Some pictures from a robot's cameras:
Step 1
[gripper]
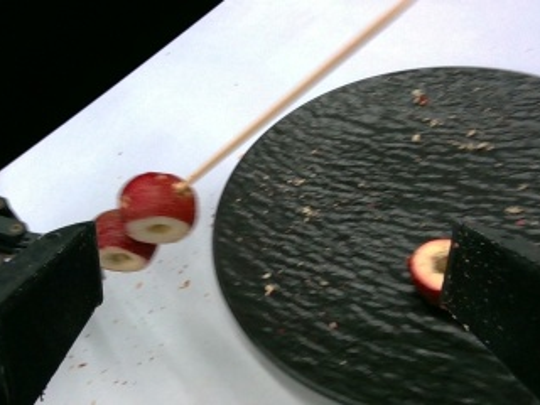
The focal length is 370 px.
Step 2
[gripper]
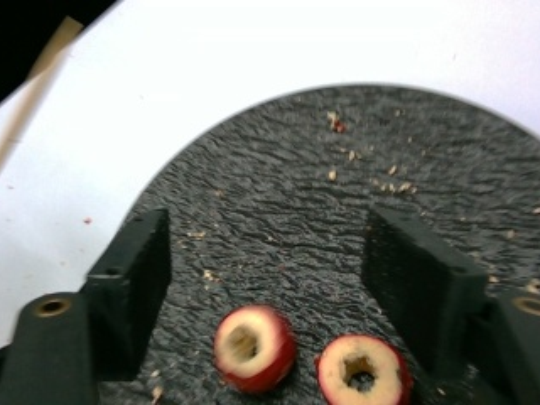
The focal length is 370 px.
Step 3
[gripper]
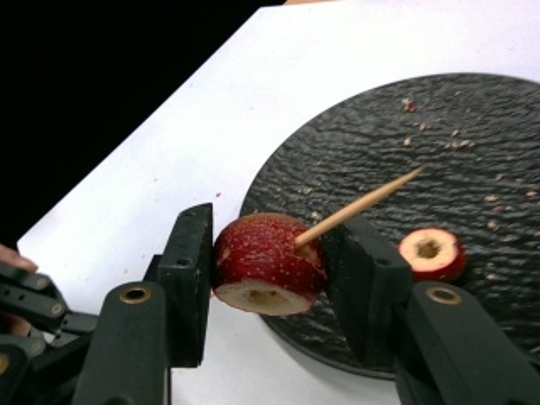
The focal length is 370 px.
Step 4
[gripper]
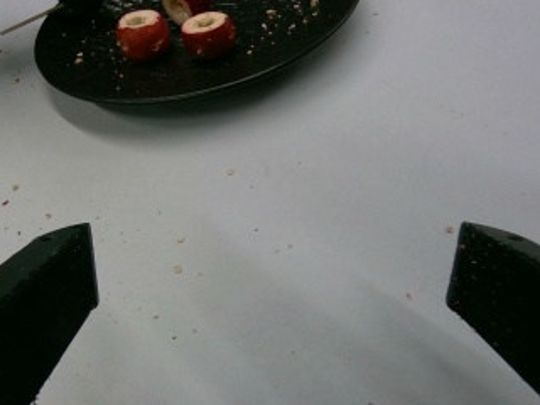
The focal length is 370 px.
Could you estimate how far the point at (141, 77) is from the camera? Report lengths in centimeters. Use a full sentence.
From where the picture was taken, the point at (141, 77) is about 19.7 centimetres away.
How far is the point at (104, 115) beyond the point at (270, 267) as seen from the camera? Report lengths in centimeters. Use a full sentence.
Along the optical axis, the point at (104, 115) is offset behind the point at (270, 267) by 6.6 centimetres.
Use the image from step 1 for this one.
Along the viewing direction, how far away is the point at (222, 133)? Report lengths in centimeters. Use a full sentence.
The distance from the camera to the point at (222, 133) is 31.6 centimetres.
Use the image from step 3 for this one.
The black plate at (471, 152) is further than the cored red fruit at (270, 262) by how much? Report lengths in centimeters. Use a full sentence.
The camera's distance to the black plate at (471, 152) is greater than its distance to the cored red fruit at (270, 262) by 13.9 centimetres.
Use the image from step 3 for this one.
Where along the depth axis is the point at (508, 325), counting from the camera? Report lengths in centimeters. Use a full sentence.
The range from the camera to the point at (508, 325) is 16.0 centimetres.
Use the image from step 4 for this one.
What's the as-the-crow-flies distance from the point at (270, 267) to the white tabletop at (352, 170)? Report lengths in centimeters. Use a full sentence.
distance from the point at (270, 267) to the white tabletop at (352, 170) is roughly 5.7 centimetres
